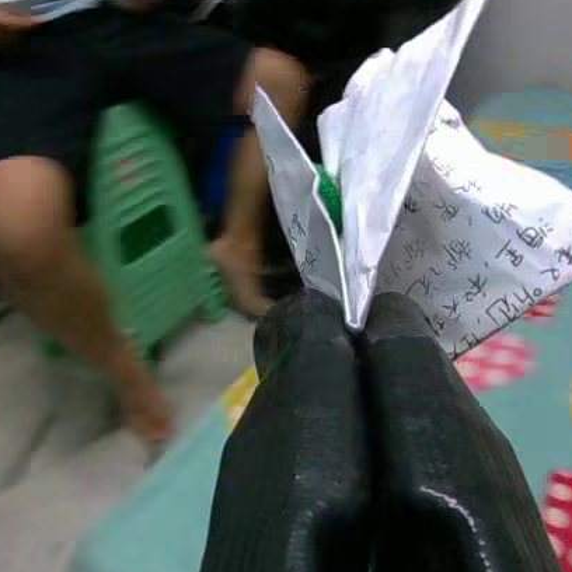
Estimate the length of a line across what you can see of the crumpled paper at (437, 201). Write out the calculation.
Physical size ≈ 5.8 cm
Opposite edges: (356, 72), (512, 321)
Size in the image = √((512 - 356)² + (321 - 72)²) = 294 px
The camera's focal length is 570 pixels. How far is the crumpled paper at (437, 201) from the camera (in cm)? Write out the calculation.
Distance = focal length · physical size / size in the image = 570 · 5.8 / 294 = 11.2 cm
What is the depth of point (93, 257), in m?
0.966
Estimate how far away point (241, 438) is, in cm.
6.3
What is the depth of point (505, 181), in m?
0.107
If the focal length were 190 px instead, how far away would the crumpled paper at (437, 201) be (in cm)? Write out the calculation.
Distance = focal length · physical size / size in the image = 190 · 5.8 / 294 = 3.7 cm
